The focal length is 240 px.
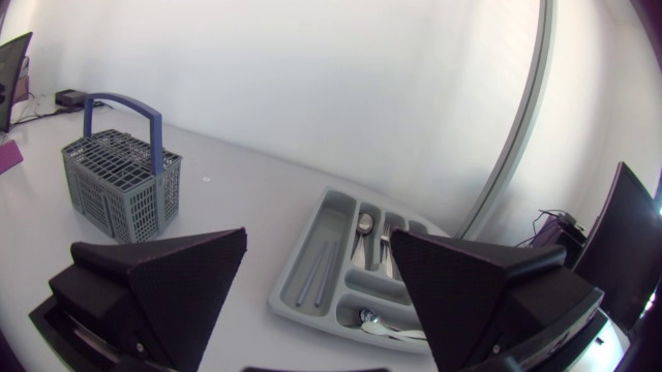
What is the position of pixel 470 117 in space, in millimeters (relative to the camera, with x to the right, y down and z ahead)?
(544, -209, 721)

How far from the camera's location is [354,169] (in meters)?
0.81

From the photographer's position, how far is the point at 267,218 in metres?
0.48

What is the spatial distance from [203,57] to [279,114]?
352 mm

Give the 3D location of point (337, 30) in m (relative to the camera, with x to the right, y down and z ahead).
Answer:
(0.050, -0.449, 0.636)

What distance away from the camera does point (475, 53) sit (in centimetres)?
62.7

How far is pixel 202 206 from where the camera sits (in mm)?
438

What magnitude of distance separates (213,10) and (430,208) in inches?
43.40

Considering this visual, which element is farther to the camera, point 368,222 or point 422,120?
point 422,120

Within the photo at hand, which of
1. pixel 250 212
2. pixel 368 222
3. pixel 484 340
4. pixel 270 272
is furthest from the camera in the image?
pixel 368 222

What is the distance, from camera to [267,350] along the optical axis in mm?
228

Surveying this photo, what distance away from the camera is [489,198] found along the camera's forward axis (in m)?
0.58

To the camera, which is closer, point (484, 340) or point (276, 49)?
point (484, 340)

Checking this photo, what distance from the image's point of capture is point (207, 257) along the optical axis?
6.6 centimetres

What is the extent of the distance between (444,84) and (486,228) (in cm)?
71.7

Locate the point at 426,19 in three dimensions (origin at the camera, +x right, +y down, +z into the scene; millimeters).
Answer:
(349, -515, 599)

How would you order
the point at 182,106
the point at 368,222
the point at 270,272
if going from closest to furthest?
the point at 270,272 < the point at 368,222 < the point at 182,106

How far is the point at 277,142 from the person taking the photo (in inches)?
30.78

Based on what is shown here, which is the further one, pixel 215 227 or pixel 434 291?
pixel 215 227

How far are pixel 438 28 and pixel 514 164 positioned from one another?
0.50 m

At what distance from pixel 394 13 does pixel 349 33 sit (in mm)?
171

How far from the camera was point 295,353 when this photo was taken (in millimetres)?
235

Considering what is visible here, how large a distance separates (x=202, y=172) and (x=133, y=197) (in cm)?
31.3
